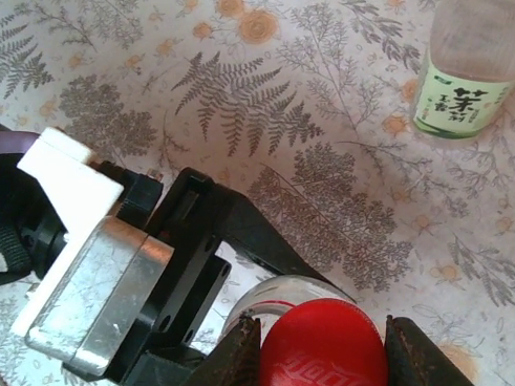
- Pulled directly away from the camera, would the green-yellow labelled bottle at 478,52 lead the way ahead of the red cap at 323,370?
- yes
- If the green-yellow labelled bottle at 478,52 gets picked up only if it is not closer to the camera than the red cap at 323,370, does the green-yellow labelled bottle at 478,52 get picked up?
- yes
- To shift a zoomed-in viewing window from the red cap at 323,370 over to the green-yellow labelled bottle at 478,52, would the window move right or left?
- right
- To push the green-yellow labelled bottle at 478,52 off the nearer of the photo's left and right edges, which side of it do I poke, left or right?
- left
